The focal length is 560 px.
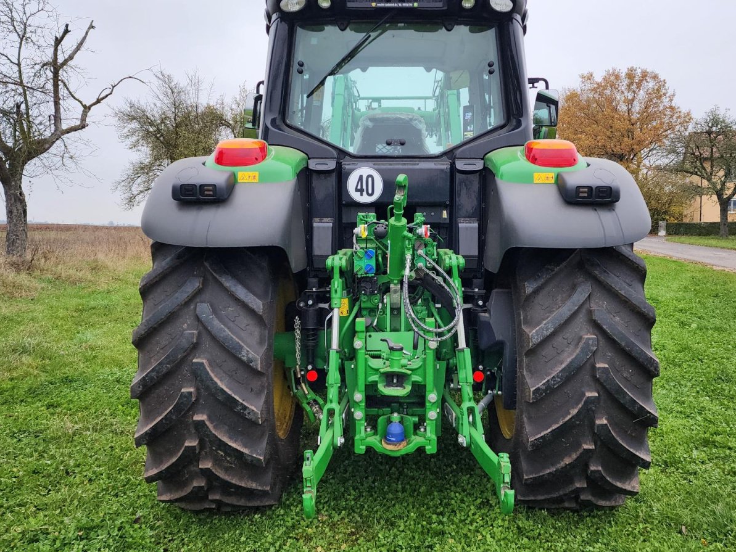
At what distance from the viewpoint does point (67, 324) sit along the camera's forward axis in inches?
267

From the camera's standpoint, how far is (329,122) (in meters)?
2.91

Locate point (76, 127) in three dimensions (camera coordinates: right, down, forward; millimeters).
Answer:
(-6586, -3373, 12964)

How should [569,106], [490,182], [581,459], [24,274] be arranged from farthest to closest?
[569,106], [24,274], [490,182], [581,459]

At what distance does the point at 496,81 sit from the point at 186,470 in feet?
7.56

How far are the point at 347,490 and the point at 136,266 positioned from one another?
1116 centimetres

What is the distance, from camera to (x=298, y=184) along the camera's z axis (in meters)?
2.47

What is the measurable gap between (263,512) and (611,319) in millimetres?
1647

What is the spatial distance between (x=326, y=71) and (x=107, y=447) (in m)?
2.40

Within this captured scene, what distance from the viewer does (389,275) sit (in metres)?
2.32

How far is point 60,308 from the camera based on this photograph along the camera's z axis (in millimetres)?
7830

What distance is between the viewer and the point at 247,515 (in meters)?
2.43

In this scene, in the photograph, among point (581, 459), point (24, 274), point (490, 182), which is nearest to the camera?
point (581, 459)

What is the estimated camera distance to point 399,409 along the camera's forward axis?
2361mm

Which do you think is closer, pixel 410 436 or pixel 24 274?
pixel 410 436

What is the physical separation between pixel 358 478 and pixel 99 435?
67.3 inches

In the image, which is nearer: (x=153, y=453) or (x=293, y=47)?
(x=153, y=453)

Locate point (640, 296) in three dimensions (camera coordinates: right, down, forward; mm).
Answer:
(1091, 83, 2175)

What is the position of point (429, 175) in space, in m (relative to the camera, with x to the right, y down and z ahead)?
(0.30, -0.48, 2.62)

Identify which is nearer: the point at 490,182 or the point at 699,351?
the point at 490,182

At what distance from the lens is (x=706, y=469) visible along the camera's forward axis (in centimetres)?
285

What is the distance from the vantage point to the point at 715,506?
7.88ft

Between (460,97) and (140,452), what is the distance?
2.60 m
